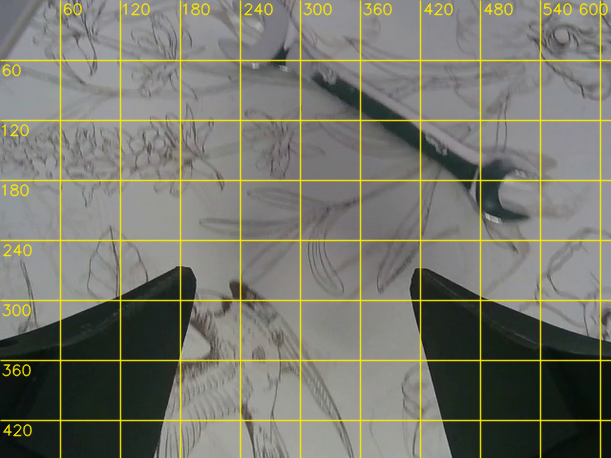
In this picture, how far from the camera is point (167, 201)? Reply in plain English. From the viewpoint of this photo, point (167, 201) is 19.9 cm away.
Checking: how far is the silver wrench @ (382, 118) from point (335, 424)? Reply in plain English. The real-world distance between the silver wrench @ (382, 118) and point (335, 424) is approximately 15.8 cm.
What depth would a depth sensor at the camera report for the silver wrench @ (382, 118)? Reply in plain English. The range from the camera to the silver wrench @ (382, 118) is 19.4 cm.
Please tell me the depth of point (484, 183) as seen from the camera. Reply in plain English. In this image, the depth of point (484, 183) is roughly 18.8 cm.
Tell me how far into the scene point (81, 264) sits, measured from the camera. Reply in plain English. The distance from the camera to point (81, 264) comes out to 20.0 cm.
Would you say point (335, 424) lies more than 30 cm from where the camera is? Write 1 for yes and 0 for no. 0
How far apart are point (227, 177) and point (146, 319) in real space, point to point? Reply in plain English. The real-world distance between point (227, 177) and point (146, 319) is approximately 10.6 cm.
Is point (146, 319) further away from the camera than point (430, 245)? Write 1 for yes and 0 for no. 0
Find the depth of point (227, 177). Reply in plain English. Measured from the camera, point (227, 177) is 19.8 cm away.
